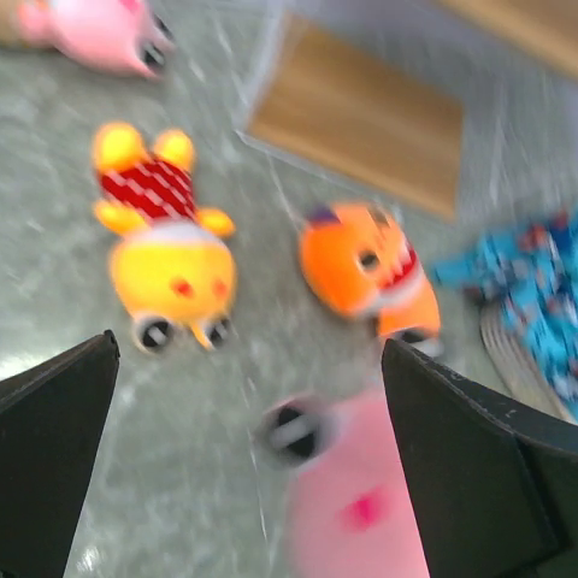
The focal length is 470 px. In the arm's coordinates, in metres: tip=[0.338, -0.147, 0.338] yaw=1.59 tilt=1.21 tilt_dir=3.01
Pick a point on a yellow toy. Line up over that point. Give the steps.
Yellow toy: pixel (171, 264)
Going straight down, the gripper lands at: (135, 404)
Offset right in the image ≈ 0.009 m
Offset up in the image ≈ 0.107 m
Image right, in the arm's axes = (cos(yaw), sin(yaw)) = (cos(1.59), sin(1.59)) = (-0.019, 1.000)
Image up, in the arm's axes = (-sin(yaw), cos(yaw)) = (-1.000, -0.019)
Move = offset right × image right + offset up × image up = 0.009 × (-0.019, 1.000) + 0.107 × (-1.000, -0.019) = (-0.107, 0.007) m
Target = tip + move = (0.338, -0.147) + (-0.107, 0.007) = (0.231, -0.140) m
Length of the move = √((-0.107)² + 0.007²) = 0.107 m
Lined up before moving (within 0.02 m)? 0.107 ≥ 0.02, so no
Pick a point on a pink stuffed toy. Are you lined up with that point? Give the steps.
Pink stuffed toy: pixel (116, 36)
Going straight down, the gripper lands at: (135, 404)
Offset right in the image ≈ -0.058 m
Offset up in the image ≈ 0.325 m
Image right, in the arm's axes = (cos(yaw), sin(yaw)) = (cos(1.59), sin(1.59)) = (-0.019, 1.000)
Image up, in the arm's axes = (-sin(yaw), cos(yaw)) = (-1.000, -0.019)
Move = offset right × image right + offset up × image up = -0.058 × (-0.019, 1.000) + 0.325 × (-1.000, -0.019) = (-0.324, -0.064) m
Target = tip + move = (0.338, -0.147) + (-0.324, -0.064) = (0.014, -0.211) m
Length of the move = √((-0.324)² + (-0.064)²) = 0.330 m
Lined up (within 0.02 m)? 0.330 ≥ 0.02, so no
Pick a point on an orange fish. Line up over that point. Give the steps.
Orange fish: pixel (361, 267)
Going straight down, the gripper lands at: (135, 404)
Offset right in the image ≈ 0.184 m
Offset up in the image ≈ 0.126 m
Image right, in the arm's axes = (cos(yaw), sin(yaw)) = (cos(1.59), sin(1.59)) = (-0.019, 1.000)
Image up, in the arm's axes = (-sin(yaw), cos(yaw)) = (-1.000, -0.019)
Move = offset right × image right + offset up × image up = 0.184 × (-0.019, 1.000) + 0.126 × (-1.000, -0.019) = (-0.129, 0.182) m
Target = tip + move = (0.338, -0.147) + (-0.129, 0.182) = (0.209, 0.035) m
Length of the move = √((-0.129)² + 0.182²) = 0.223 m
Lined up before moving (within 0.02 m)? 0.223 ≥ 0.02, so no
